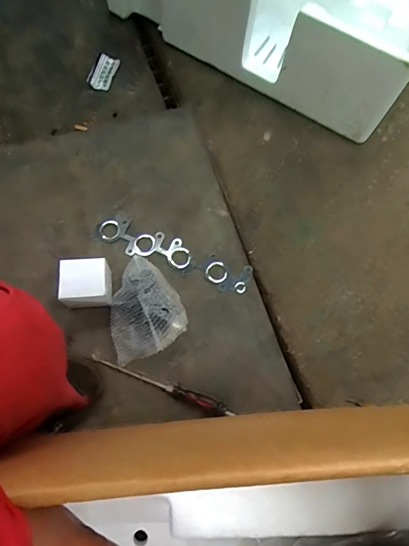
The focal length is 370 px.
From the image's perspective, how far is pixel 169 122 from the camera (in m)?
0.814

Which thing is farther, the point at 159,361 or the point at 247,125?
the point at 247,125

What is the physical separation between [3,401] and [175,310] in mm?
384

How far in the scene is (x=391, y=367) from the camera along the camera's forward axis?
667mm

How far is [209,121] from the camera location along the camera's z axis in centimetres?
83.1

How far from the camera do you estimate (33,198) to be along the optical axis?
2.436ft

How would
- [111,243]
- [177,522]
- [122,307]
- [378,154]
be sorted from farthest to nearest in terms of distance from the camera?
[378,154] > [111,243] > [122,307] > [177,522]

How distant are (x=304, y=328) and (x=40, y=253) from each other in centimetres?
54.5

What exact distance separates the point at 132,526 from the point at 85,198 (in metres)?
0.564

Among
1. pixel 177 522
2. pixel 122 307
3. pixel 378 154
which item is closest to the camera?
pixel 177 522

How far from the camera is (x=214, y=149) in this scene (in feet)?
2.643

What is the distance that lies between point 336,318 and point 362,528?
0.372m

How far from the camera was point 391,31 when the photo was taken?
0.770 metres

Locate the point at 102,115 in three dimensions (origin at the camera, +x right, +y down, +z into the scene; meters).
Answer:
(-0.233, -0.360, 0.836)

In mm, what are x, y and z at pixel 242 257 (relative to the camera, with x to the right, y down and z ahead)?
(76, -31, 728)

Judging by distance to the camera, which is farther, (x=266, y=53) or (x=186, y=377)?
(x=266, y=53)

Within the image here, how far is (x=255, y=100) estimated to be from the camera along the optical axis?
2.803ft

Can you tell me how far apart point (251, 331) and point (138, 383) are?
0.218 metres

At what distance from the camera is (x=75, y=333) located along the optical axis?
64.5 cm

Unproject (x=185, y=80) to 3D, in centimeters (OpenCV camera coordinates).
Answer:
(-4.5, -45.9, 87.4)

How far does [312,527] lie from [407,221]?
608 mm

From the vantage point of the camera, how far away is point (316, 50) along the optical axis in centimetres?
70.7

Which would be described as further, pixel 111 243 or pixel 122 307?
pixel 111 243
